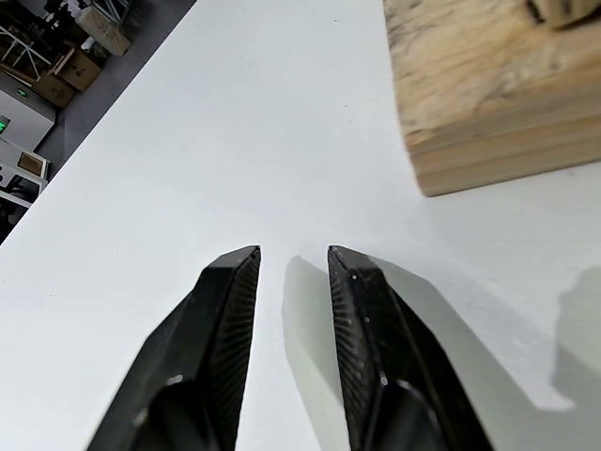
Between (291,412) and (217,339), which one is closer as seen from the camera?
(217,339)

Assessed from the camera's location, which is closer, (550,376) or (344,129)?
(550,376)

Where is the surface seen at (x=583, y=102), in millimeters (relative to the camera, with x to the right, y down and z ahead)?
(63, -30, 62)

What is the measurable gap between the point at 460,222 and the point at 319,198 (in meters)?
0.052

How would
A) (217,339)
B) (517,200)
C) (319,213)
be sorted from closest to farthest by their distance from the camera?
(217,339), (517,200), (319,213)

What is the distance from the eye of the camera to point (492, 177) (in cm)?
8.5

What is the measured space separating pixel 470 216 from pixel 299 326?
0.065 meters

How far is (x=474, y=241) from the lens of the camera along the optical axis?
83mm

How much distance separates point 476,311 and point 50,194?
0.414 metres

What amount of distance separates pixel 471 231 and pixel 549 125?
0.031 m

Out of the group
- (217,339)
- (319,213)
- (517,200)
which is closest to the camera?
(217,339)

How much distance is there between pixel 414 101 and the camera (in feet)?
0.259

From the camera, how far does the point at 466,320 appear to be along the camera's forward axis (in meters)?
0.079

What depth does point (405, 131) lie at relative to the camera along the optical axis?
79 mm

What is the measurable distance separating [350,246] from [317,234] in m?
0.015

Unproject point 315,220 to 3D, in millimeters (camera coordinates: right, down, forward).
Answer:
(6, -8, 113)

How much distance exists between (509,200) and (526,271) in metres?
0.021

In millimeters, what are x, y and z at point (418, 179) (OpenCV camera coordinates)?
(37, -19, 90)

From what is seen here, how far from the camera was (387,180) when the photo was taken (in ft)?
0.339

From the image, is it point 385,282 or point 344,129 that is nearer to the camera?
point 385,282

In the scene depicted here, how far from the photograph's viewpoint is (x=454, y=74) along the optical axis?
0.074 meters

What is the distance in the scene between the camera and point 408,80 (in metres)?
0.083

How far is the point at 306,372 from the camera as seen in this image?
90mm
